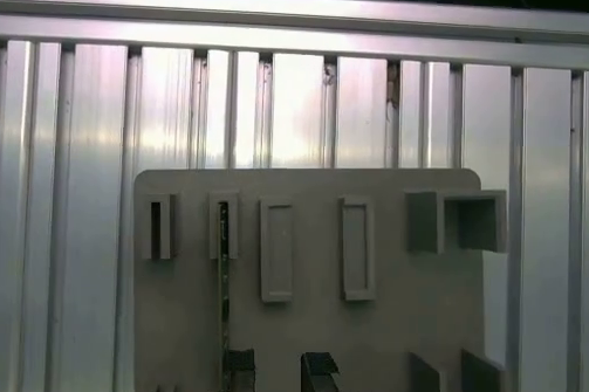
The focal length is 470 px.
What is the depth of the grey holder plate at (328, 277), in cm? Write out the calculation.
Actual size ≈ 20.5 cm
Edges: (135, 316), (483, 316)
Apparent size = 483 - 135 = 348 px
Depth = focal length × actual size / apparent size = 470 × 20.5 / 348 = 27.7 cm
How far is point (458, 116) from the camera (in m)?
0.29
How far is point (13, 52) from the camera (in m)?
0.28
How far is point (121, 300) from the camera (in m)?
0.27
